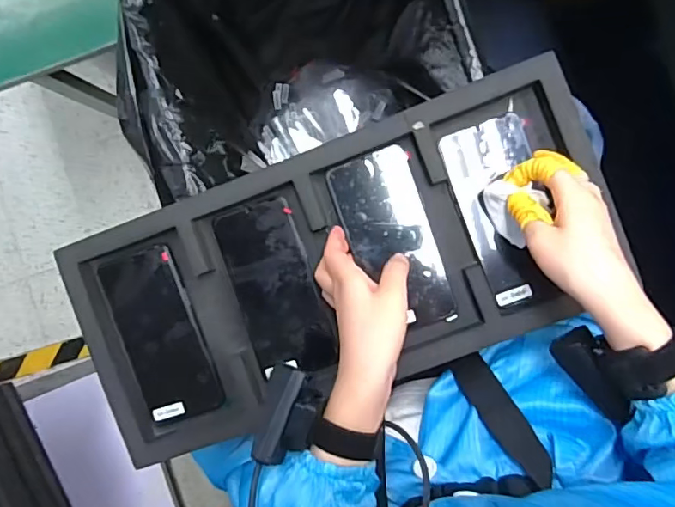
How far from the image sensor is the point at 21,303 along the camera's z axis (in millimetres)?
1118

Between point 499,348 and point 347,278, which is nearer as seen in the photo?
point 347,278

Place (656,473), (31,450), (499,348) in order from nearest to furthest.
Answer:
(656,473)
(499,348)
(31,450)

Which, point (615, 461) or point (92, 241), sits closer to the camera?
point (615, 461)

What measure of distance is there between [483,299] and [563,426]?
12.6 centimetres

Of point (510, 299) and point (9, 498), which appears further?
point (9, 498)

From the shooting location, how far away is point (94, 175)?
3.561ft

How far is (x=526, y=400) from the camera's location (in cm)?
46.2

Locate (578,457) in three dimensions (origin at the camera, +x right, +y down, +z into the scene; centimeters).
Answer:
(20.0, 16.9, 43.5)

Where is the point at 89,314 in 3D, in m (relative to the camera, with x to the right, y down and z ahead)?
(-0.234, 0.058, 0.496)

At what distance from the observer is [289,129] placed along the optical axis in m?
0.88

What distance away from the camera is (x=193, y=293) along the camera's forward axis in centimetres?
49.9

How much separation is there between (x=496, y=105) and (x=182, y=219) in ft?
1.00

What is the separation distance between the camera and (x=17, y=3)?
2.032 ft

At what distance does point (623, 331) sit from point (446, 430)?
0.609 ft

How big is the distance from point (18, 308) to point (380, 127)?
100.0 cm

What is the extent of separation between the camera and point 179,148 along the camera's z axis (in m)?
0.51

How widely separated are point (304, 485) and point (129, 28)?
0.45 meters

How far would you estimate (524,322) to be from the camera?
46.7cm

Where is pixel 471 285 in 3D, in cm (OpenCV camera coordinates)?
(12.1, 2.9, 47.5)

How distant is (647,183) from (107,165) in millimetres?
1146

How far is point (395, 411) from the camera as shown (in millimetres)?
525

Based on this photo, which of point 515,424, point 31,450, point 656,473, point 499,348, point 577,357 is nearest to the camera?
point 656,473
